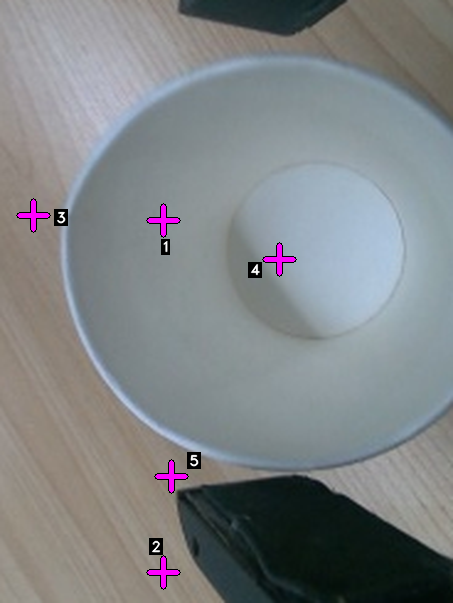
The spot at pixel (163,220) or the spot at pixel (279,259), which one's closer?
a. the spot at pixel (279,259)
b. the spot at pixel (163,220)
b.
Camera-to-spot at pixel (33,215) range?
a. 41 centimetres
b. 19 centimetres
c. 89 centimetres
b.
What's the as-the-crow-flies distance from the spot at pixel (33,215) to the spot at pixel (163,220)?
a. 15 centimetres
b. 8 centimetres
b.
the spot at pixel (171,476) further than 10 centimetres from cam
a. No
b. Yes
b.
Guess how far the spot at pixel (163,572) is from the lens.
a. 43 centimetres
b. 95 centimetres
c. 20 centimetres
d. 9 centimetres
c.
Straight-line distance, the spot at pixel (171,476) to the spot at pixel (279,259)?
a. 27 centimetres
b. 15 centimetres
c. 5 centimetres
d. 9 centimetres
d.
